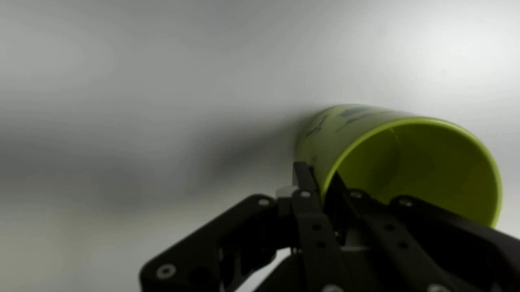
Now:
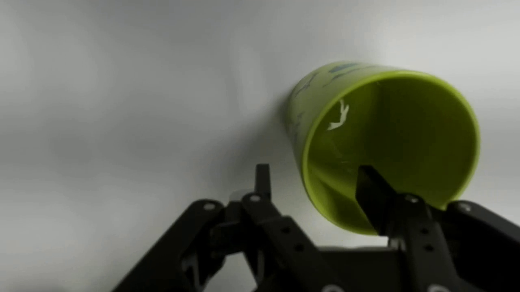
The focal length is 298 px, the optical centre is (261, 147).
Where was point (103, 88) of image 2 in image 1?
out of view
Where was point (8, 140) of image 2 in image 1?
out of view
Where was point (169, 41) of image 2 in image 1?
[44, 205]
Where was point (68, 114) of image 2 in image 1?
out of view
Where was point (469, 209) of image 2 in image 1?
on the gripper
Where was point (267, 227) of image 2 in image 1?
on the gripper
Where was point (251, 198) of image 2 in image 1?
on the gripper
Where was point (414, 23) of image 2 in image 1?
hidden
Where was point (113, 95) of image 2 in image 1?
out of view
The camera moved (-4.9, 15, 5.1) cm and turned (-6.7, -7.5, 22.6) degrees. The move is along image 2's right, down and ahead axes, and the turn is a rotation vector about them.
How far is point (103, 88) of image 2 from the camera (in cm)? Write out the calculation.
Same point in image 1: out of view, so can't triangulate
Depth by eye ~ 22.5 cm
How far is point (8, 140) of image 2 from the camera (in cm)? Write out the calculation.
Same point in image 1: out of view, so can't triangulate
Depth by eye ~ 23.9 cm
